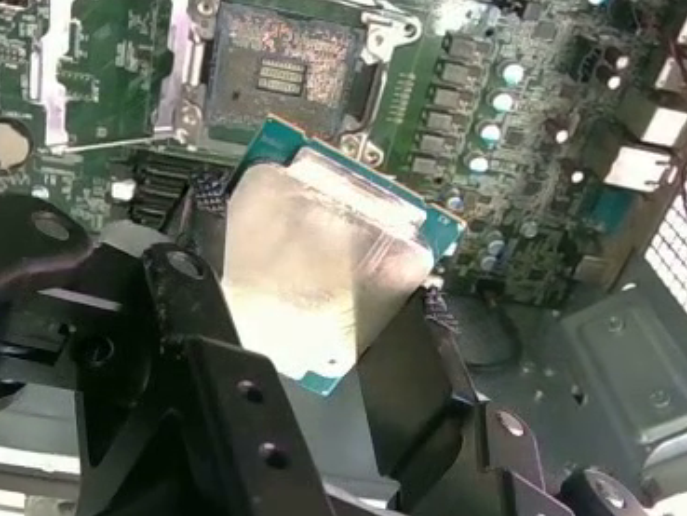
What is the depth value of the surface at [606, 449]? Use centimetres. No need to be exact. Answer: That's 28 centimetres.
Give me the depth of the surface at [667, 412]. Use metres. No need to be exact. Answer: That's 0.27 metres.
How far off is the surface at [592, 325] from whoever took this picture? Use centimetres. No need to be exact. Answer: Close to 32 centimetres.
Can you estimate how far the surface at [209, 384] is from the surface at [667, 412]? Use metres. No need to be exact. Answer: roughly 0.23 metres
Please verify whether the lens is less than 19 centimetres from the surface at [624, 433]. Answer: No
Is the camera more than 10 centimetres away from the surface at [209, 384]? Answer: No
